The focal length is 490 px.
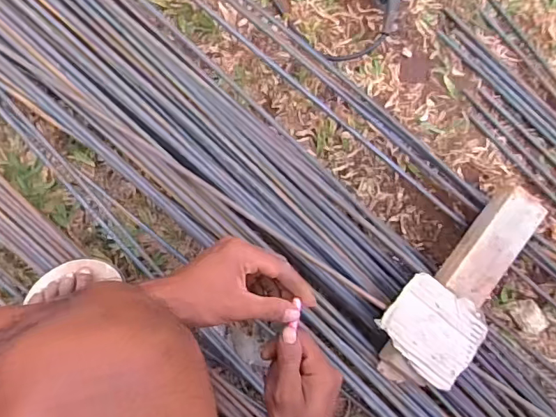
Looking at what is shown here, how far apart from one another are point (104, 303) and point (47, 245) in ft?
1.451

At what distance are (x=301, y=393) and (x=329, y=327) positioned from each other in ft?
0.646

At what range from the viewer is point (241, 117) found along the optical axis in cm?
61.0

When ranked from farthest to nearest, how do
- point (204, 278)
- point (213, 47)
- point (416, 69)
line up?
point (416, 69), point (213, 47), point (204, 278)

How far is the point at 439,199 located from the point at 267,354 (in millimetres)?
361

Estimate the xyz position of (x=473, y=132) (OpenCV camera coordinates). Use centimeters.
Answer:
(28.0, -10.9, 72.5)

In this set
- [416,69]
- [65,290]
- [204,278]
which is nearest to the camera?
[204,278]

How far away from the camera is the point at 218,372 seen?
68.0 centimetres

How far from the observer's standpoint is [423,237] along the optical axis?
70.6 centimetres

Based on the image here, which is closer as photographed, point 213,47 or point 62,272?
point 62,272

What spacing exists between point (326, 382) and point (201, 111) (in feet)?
1.133

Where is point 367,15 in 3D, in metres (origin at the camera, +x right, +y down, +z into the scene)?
(0.127, -0.274, 0.714)

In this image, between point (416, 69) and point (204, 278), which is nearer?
point (204, 278)

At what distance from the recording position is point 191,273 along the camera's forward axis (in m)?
0.429

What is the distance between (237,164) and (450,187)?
11.68 inches

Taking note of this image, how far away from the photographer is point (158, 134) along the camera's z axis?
0.591m

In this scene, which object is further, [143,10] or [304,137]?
[304,137]

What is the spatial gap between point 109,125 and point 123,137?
0.071 feet

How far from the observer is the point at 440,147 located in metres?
0.709

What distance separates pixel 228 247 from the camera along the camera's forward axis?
440mm

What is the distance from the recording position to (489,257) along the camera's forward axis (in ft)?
2.086

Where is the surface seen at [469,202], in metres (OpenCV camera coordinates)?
(0.258, -0.008, 0.681)

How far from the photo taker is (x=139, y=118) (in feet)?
1.926
